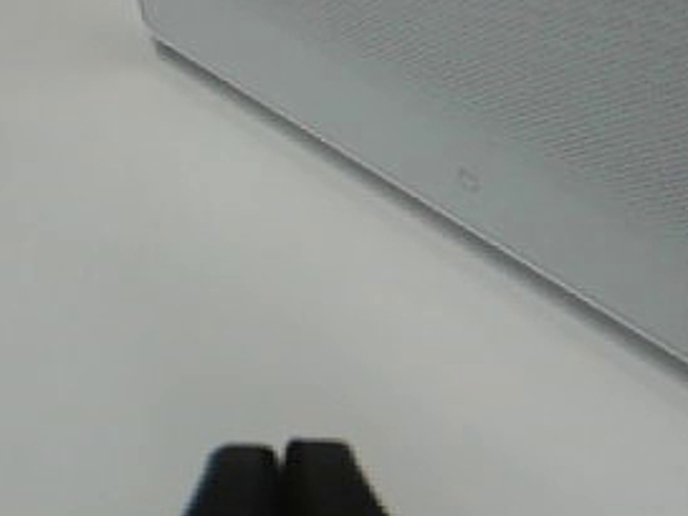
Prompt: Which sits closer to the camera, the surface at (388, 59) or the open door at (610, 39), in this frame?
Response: open door at (610, 39)

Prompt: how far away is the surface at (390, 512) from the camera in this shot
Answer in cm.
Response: 39.1

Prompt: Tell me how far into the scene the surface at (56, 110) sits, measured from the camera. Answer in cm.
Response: 51.7

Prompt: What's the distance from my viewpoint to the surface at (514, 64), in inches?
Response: 15.1

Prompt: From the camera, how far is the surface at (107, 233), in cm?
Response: 47.0

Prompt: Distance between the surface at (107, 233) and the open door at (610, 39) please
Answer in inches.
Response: 8.3

